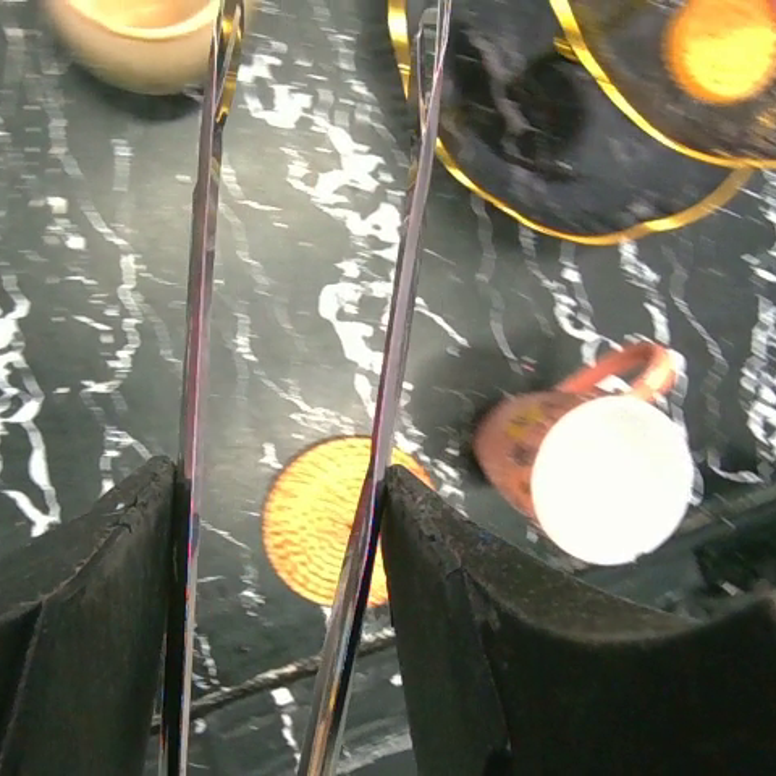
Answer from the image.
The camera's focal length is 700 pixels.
left or right the tan mug at pixel column 584, row 453: right
the tan mug at pixel column 584, row 453 distance from viewpoint: 333 mm
